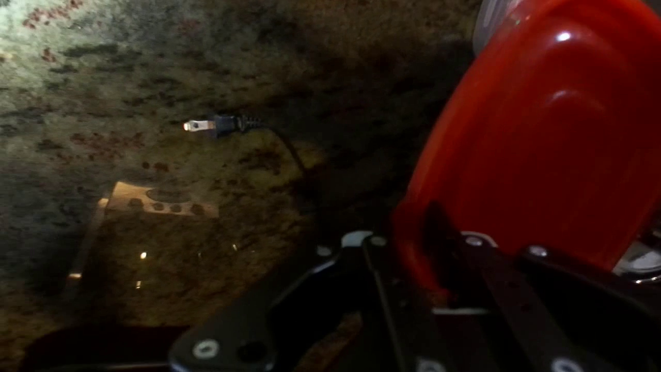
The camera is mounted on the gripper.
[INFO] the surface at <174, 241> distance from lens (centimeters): 33.5
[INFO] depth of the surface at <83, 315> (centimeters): 34.6
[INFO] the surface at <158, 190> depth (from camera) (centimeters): 30.9
